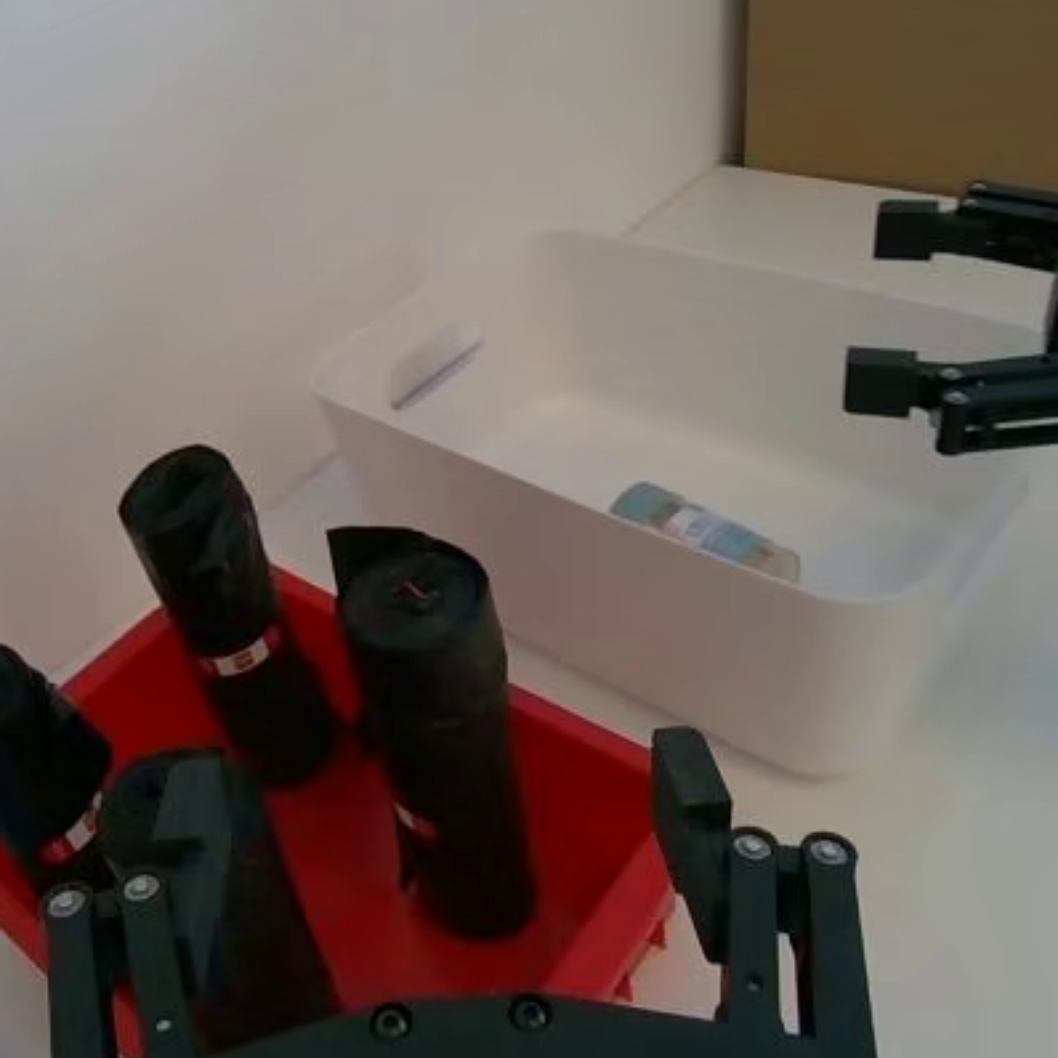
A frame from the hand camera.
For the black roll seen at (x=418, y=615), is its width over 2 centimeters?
Yes
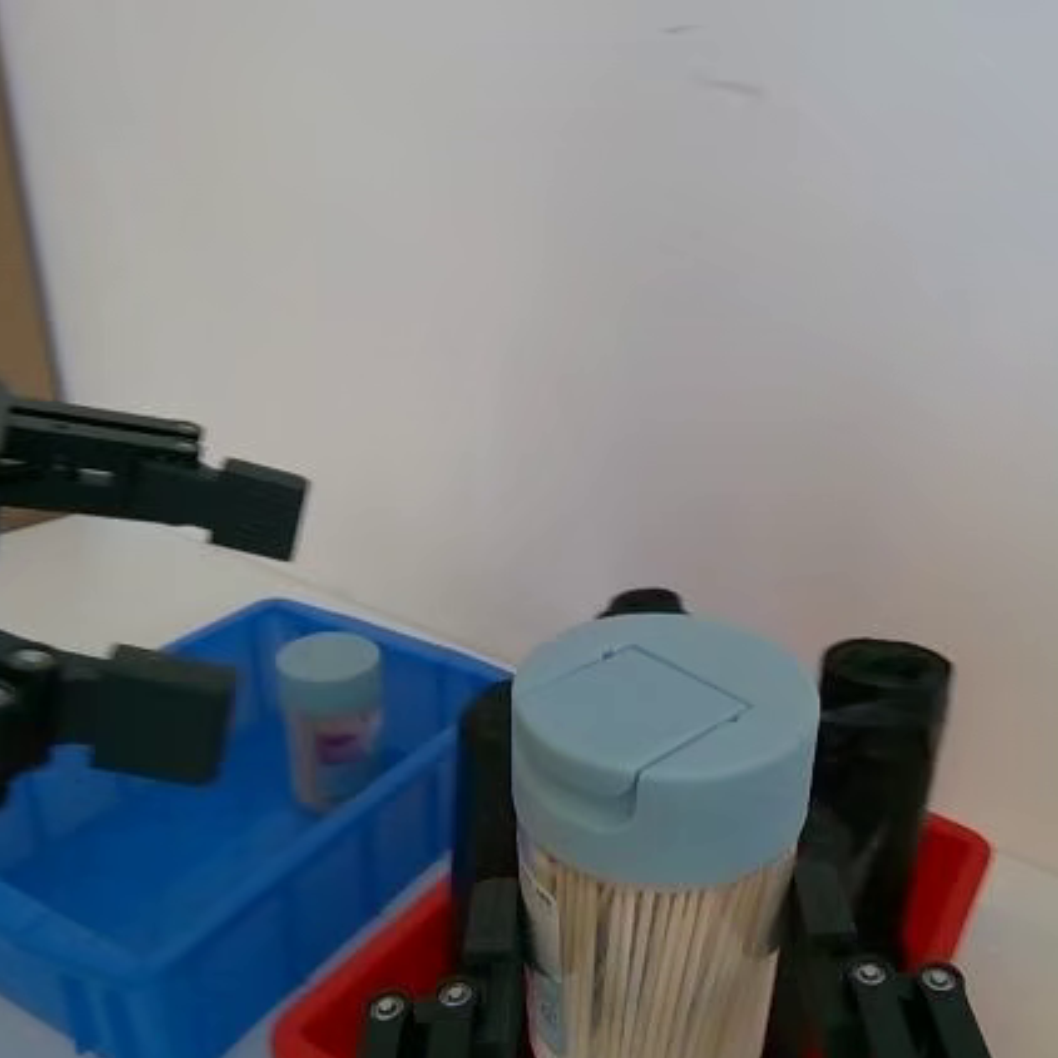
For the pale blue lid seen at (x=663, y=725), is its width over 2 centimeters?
Yes
